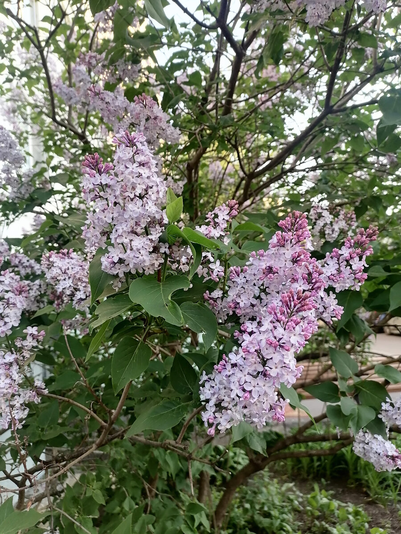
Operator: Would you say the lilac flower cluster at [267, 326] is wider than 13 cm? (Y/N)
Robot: N
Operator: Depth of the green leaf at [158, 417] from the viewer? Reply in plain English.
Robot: About 51.6 cm from the camera.
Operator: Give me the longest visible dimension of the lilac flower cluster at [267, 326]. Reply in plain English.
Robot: About 21.0 cm.
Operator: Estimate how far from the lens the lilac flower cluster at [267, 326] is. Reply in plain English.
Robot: Somewhere near 43.5 cm.
